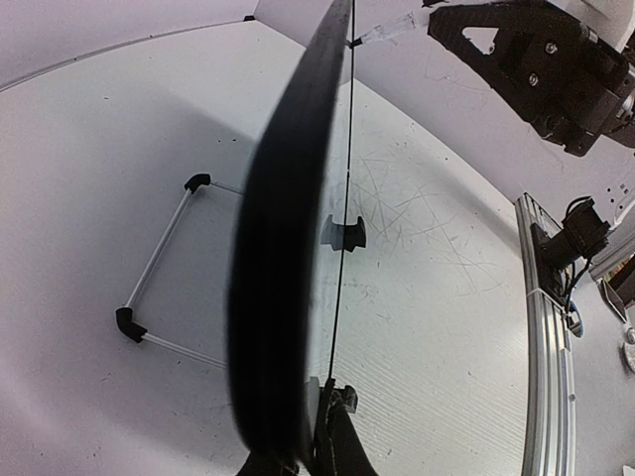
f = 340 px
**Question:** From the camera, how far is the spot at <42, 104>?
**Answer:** Around 10.6 inches.

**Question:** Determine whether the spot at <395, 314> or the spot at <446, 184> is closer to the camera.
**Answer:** The spot at <395, 314> is in front.

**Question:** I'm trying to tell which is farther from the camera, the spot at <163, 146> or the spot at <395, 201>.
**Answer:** That would be the spot at <395, 201>.

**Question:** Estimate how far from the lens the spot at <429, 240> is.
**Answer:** It's 16.0 inches away.

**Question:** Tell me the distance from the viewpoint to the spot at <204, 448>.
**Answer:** Depth: 6.8 inches.

